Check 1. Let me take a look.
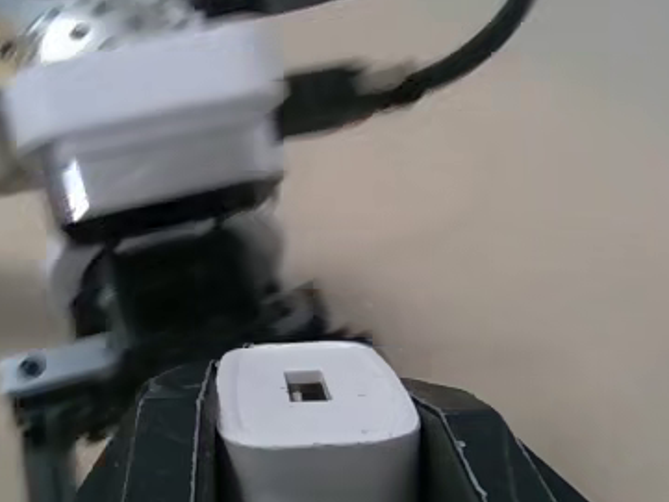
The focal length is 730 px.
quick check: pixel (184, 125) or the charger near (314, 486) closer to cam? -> charger near (314, 486)
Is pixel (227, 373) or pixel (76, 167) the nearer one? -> pixel (227, 373)
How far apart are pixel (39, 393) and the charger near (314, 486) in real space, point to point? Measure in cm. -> 9.8
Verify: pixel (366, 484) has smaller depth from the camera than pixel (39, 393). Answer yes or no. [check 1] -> Yes
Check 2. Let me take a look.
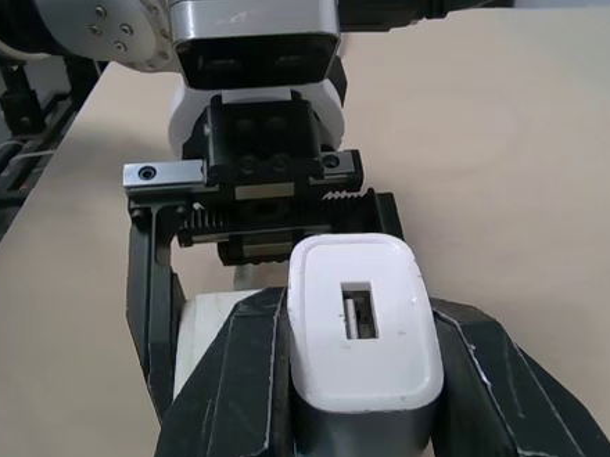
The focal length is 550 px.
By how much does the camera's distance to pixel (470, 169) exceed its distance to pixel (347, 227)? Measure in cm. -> 12.2
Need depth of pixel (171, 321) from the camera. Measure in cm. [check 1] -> 15.6
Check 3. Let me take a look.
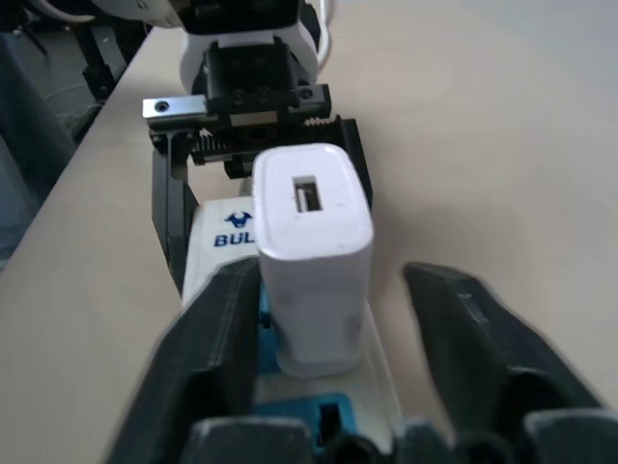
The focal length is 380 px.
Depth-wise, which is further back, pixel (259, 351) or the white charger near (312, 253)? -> pixel (259, 351)
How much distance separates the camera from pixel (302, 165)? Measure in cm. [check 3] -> 9.4
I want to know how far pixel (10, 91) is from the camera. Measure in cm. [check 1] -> 12.7
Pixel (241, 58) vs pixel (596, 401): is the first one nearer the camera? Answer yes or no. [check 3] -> No
